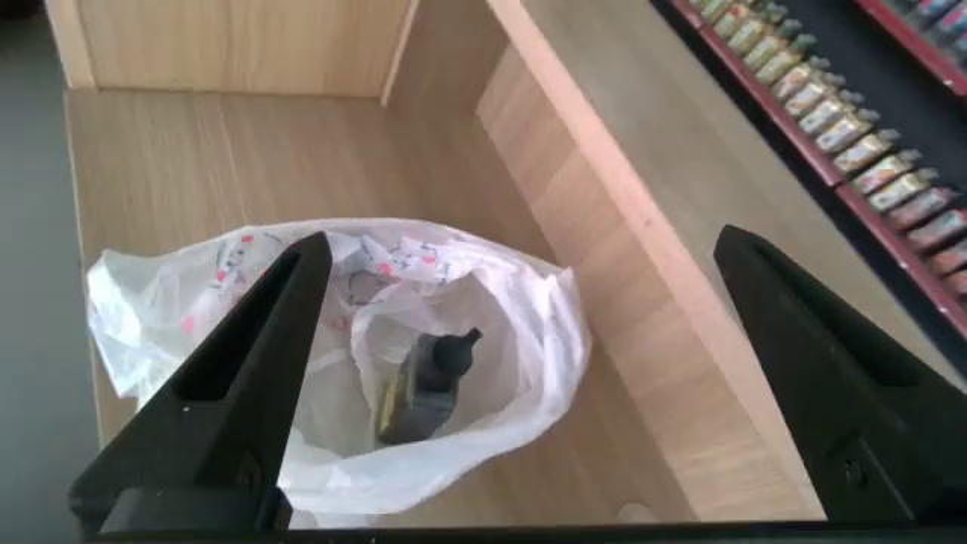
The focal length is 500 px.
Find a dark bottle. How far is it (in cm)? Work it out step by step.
Position in the image: (420, 393)
Edge pixels: (398, 373), (456, 397)
Apparent span = √((456 − 398)² + (397 − 373)²) = 63 px
True span ≈ 4.8 cm
Depth = focal length × true span ÷ apparent span = 500 × 4.8 ÷ 63 = 38.1 cm
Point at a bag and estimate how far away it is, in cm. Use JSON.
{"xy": [425, 278], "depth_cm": 43.8}
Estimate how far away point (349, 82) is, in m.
0.60
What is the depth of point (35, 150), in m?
1.12
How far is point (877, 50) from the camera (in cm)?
181.4
